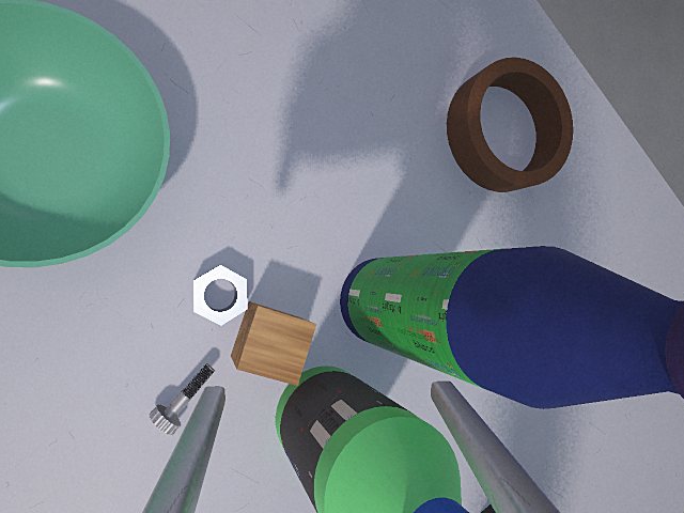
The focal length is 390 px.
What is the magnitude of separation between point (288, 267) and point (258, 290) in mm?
26

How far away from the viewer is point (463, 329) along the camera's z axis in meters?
0.159

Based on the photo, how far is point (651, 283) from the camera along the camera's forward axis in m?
0.394

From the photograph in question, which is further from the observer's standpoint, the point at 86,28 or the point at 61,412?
the point at 61,412

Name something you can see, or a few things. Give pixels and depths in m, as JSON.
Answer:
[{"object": "cube", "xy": [273, 343], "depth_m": 0.223}, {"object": "nut", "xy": [230, 311], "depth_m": 0.234}, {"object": "bottle", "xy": [553, 328], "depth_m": 0.134}, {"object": "bolt", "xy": [170, 412], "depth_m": 0.222}, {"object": "bowl", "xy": [12, 133], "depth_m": 0.204}]

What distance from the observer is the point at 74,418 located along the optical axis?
0.214 metres

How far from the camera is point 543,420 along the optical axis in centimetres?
34.2

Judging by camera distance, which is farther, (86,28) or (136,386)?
(136,386)

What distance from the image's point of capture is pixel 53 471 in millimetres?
209

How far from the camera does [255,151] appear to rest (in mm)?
261

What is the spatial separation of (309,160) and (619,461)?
371 millimetres

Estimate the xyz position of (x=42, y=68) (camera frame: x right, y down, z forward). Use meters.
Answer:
(-0.170, -0.106, 0.204)

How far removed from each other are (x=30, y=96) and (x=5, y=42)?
0.028 metres

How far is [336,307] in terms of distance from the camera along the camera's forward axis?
0.278 metres

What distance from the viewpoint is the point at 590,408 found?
36.1 centimetres

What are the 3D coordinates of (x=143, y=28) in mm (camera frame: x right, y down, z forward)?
(-127, -145, 237)

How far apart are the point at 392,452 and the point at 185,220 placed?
0.177 m
